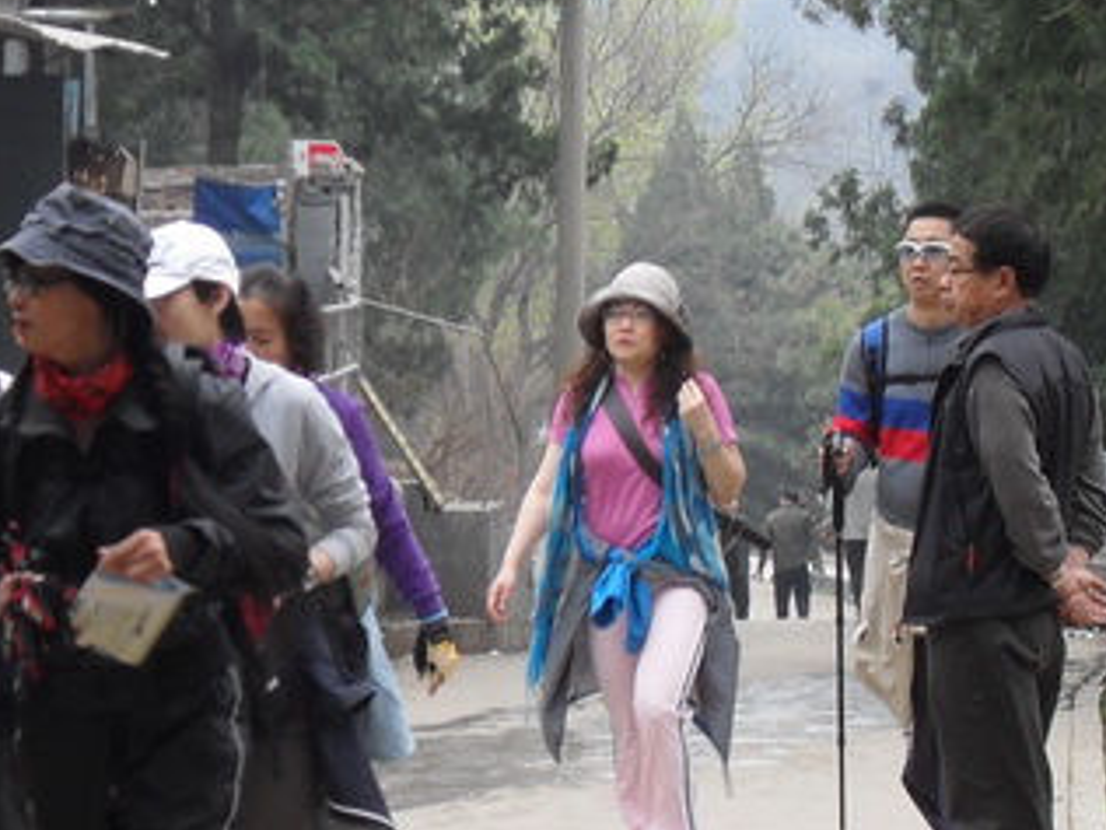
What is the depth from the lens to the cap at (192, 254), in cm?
800.0
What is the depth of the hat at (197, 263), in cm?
800.0
